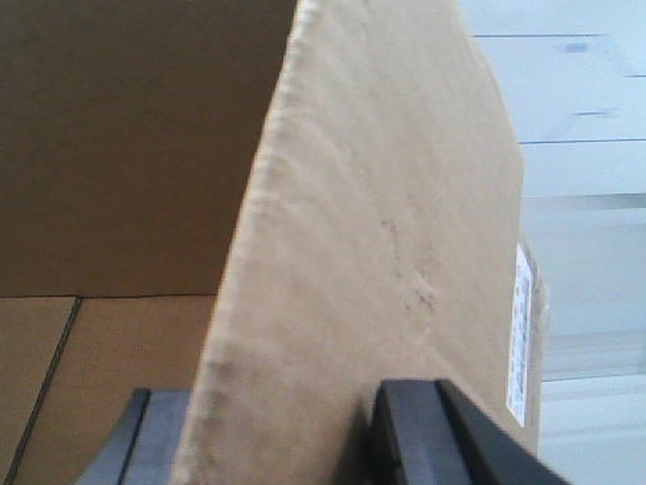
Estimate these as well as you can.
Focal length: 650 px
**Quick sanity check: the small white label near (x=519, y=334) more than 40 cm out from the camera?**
no

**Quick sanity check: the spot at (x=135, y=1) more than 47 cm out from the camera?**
no

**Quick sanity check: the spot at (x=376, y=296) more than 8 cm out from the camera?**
yes

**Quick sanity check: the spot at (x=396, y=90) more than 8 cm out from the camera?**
yes

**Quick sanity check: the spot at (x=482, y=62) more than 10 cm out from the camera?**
yes

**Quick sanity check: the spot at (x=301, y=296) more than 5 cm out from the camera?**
yes

